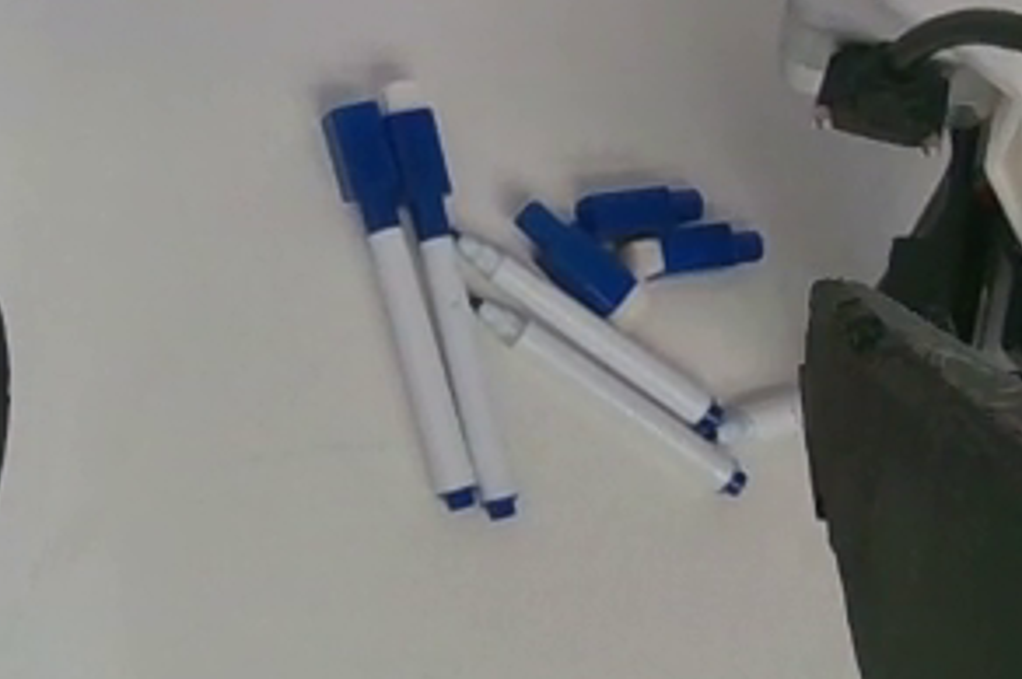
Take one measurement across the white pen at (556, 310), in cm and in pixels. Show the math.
Real span ≈ 8.2 cm
Opposite edges: (459, 246), (719, 418)
Apparent span = √((719 − 459)² + (418 − 246)²) = 312 px
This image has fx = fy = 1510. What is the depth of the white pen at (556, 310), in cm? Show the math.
Depth = focal length × real span ÷ apparent span = 1510 × 8.2 ÷ 312 = 39.7 cm
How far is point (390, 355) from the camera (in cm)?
37.9
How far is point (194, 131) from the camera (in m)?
0.380
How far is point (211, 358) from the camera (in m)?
0.365
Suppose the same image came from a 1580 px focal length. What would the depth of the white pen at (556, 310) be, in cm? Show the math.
Depth = focal length × real span ÷ apparent span = 1580 × 8.2 ÷ 312 = 41.5 cm
